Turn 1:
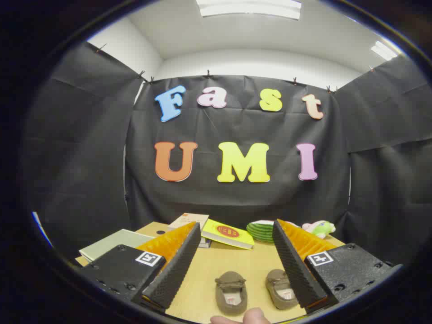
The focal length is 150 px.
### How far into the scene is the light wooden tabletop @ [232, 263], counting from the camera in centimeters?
~45.5 centimeters

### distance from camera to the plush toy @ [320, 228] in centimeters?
~52.8 centimeters

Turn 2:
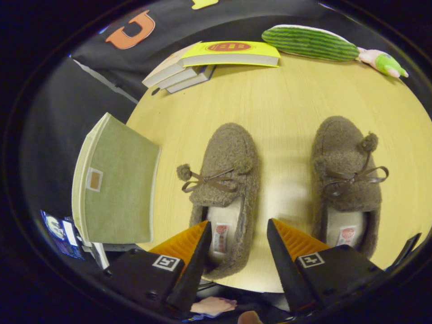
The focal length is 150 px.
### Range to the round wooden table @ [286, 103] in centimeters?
~24.2 centimeters

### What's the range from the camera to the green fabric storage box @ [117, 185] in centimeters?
~23.8 centimeters

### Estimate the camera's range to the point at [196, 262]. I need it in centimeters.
~7.4 centimeters

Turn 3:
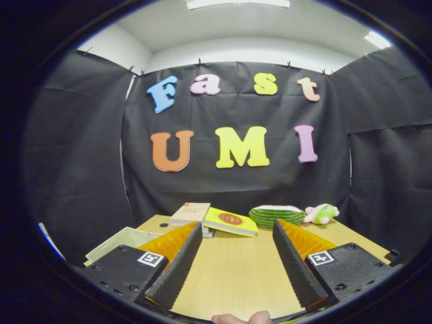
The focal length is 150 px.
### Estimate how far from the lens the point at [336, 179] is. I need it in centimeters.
~79.4 centimeters

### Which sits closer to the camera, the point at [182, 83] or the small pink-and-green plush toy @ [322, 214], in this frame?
The small pink-and-green plush toy @ [322, 214]

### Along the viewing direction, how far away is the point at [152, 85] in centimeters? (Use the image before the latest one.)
~38.6 centimeters

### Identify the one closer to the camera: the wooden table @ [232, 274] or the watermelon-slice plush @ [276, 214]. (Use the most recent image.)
The wooden table

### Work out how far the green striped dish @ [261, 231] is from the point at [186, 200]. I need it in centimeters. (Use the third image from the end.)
~54.0 centimeters

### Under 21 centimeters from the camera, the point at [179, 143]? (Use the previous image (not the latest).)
No

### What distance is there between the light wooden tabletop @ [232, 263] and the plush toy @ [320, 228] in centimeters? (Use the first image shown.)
~47.3 centimeters

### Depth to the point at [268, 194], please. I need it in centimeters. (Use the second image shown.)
~20.5 centimeters

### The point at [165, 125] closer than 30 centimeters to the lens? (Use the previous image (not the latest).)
No

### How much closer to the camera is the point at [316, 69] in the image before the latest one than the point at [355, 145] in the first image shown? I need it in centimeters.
48.9 centimeters

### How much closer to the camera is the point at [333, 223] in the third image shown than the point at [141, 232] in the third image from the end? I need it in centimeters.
14.1 centimeters

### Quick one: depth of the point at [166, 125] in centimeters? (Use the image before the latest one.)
~40.2 centimeters

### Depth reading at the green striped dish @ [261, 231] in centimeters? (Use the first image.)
~65.3 centimeters

